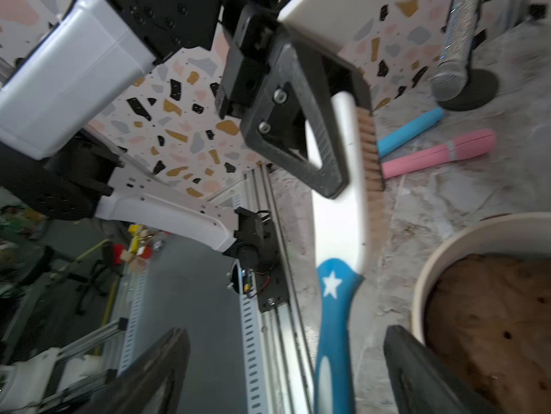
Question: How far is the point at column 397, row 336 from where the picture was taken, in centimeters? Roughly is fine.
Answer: about 8 centimeters

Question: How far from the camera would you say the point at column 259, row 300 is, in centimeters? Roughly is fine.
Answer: about 49 centimeters

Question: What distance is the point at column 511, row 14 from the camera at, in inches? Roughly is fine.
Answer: about 21 inches

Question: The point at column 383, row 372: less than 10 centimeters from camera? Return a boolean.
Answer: false

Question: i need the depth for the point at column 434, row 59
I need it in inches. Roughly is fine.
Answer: about 23 inches

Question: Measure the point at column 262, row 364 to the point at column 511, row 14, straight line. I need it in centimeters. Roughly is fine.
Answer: about 93 centimeters

